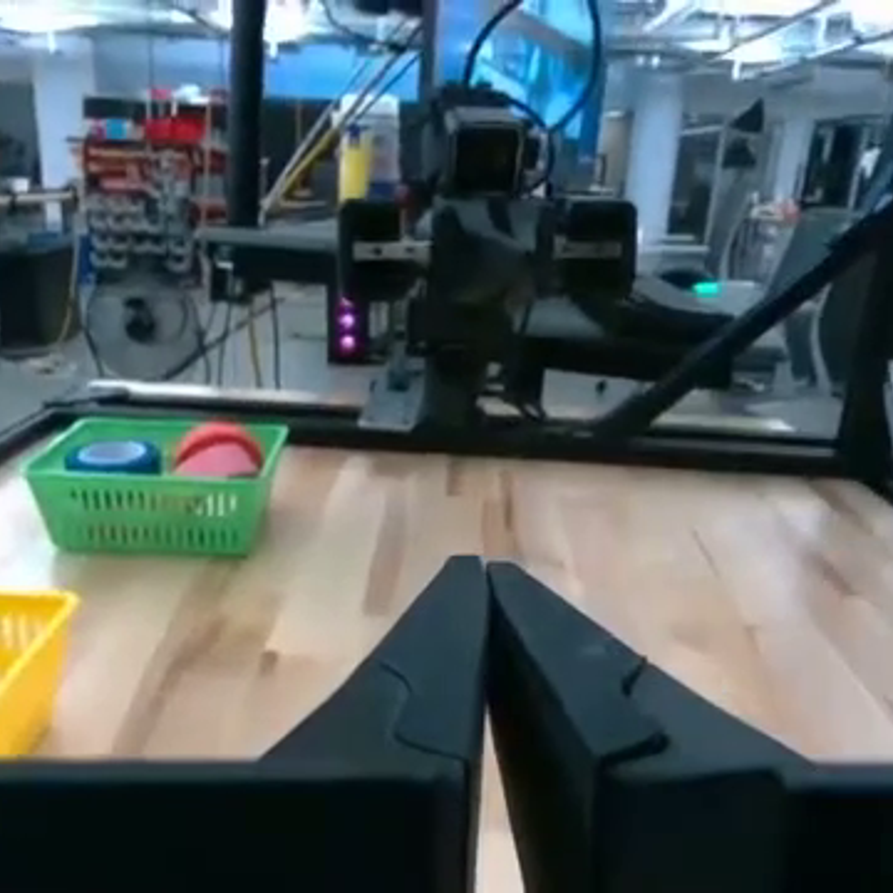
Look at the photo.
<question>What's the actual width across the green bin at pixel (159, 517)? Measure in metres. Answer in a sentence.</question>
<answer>I'd say 0.144 m.</answer>
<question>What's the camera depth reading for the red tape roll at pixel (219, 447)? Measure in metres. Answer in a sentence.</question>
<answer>That's 0.563 m.</answer>
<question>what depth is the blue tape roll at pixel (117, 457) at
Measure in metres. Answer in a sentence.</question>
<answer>It's 0.520 m away.</answer>
